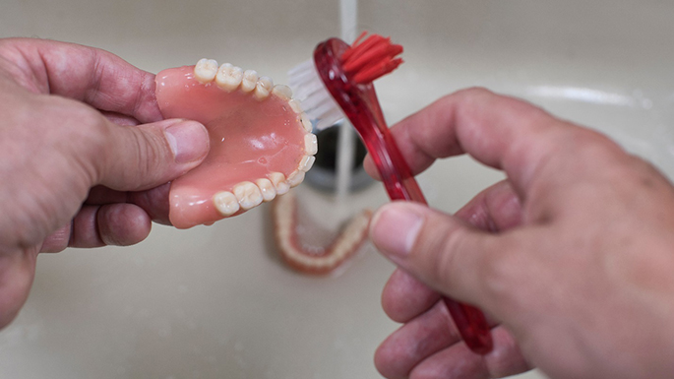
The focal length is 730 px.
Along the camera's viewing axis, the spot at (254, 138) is 32 centimetres out.
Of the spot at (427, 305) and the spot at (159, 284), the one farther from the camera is the spot at (159, 284).
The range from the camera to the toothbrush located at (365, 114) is 30 centimetres.
